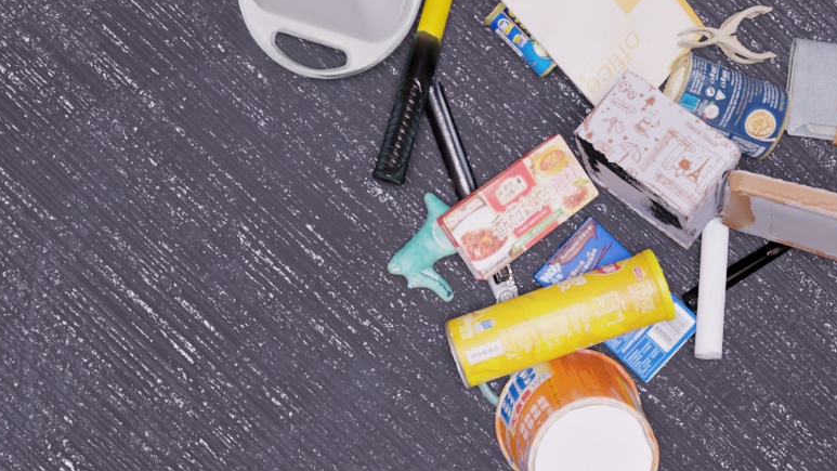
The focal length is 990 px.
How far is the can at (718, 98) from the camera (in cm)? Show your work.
Edges: (673, 68), (783, 131)
Real size across the line of sight ≈ 12.7 cm
Apparent size = √((783 - 673)² + (131 - 68)²) = 127 px
Depth = focal length × real size / apparent size = 990 × 12.7 / 127 = 99.0 cm
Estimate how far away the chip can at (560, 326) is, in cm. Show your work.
Edges: (453, 356), (666, 281)
Real size across the line of sight ≈ 21.8 cm
Apparent size = √((666 - 453)² + (356 - 281)²) = 226 px
Depth = focal length × real size / apparent size = 990 × 21.8 / 226 = 95.5 cm
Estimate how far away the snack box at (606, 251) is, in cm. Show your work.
Edges: (560, 246), (675, 354)
Real size across the line of sight ≈ 16.0 cm
Apparent size = √((675 - 560)² + (354 - 246)²) = 158 px
Depth = focal length × real size / apparent size = 990 × 16.0 / 158 = 100.3 cm
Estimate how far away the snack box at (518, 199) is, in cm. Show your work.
Edges: (457, 251), (580, 163)
Real size across the line of sight ≈ 15.0 cm
Apparent size = √((580 - 457)² + (251 - 163)²) = 151 px
Depth = focal length × real size / apparent size = 990 × 15.0 / 151 = 98.3 cm
